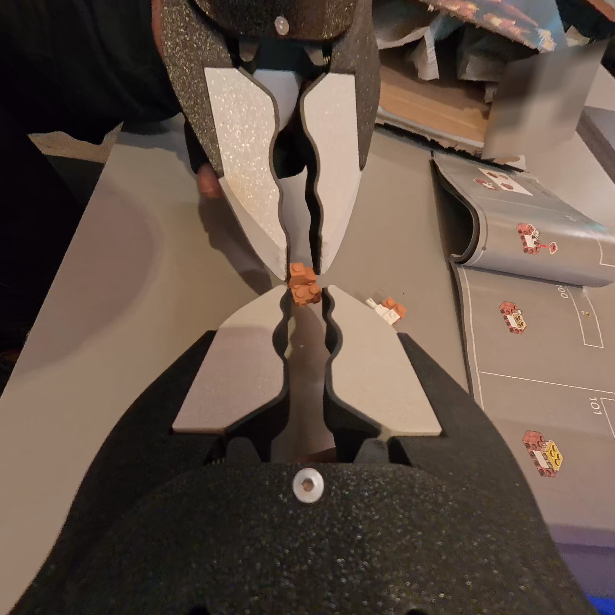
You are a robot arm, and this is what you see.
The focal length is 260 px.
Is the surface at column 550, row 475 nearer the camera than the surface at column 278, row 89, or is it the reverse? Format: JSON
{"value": "surface at column 278, row 89"}
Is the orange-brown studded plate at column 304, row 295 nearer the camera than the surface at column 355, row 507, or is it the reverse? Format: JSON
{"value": "surface at column 355, row 507"}
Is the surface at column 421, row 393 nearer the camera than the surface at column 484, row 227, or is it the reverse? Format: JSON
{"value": "surface at column 421, row 393"}
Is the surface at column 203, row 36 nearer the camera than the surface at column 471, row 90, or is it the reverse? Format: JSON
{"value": "surface at column 203, row 36"}
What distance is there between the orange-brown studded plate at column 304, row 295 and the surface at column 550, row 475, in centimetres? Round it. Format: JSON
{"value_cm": 19}
